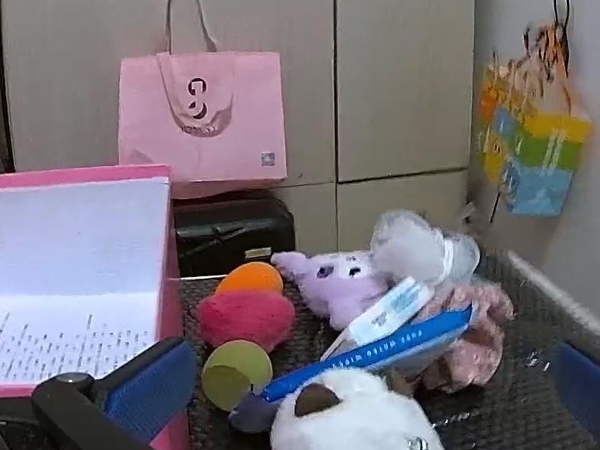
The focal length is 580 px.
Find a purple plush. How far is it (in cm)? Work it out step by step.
Location: (343, 280)
Opposite edges: (302, 296), (360, 251)
Size in the image = sqrt((360 - 302)**2 + (296 - 251)**2) = 73 px
True size ~ 5.7 cm
Distance from the camera = focal length * true size / size in the image = 580 * 5.7 / 73 = 45.3 cm
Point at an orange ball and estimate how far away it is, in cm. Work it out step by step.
Location: (251, 280)
Opposite edges: (224, 277), (282, 278)
Size in the image = sqrt((282 - 224)**2 + (278 - 277)**2) = 58 px
True size ~ 4.3 cm
Distance from the camera = focal length * true size / size in the image = 580 * 4.3 / 58 = 43.0 cm
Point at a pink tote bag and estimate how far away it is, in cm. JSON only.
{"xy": [202, 126], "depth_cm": 102.4}
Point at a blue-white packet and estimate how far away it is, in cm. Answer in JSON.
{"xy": [385, 342], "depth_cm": 28.0}
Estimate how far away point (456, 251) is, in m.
0.422
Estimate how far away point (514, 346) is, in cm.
39.0
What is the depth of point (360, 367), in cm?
26.7
